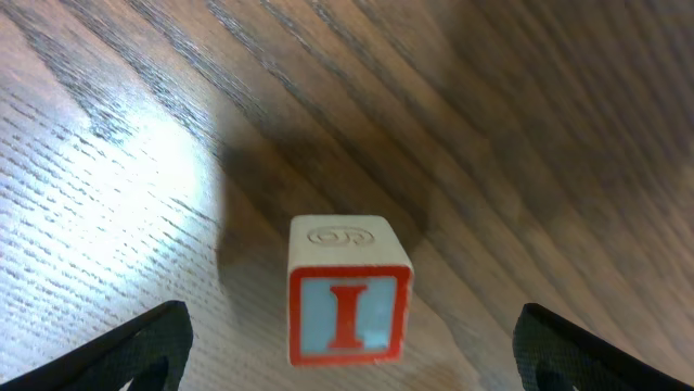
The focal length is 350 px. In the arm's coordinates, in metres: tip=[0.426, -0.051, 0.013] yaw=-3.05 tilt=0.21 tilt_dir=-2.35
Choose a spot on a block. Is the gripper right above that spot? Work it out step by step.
Block: pixel (350, 266)
Spot straight below the gripper: (345, 320)
Error right in the picture ≈ 0.000 m
Error up in the picture ≈ 0.021 m
Picture right, in the arm's axes = (cos(yaw), sin(yaw)) = (cos(-3.05), sin(-3.05)) = (-0.996, -0.091)
Picture up, in the arm's axes = (-sin(yaw), cos(yaw)) = (0.091, -0.996)
Move = error right × picture right + error up × picture up = 0.000 × (-0.996, -0.091) + 0.021 × (0.091, -0.996) = (0.002, -0.021) m
Target = tip + move = (0.426, -0.051) + (0.002, -0.021) = (0.428, -0.072) m
Distance to move = √(0.002² + (-0.021)²) = 0.021 m
Lined up (within 0.02 m)? 0.021 ≥ 0.02, so no
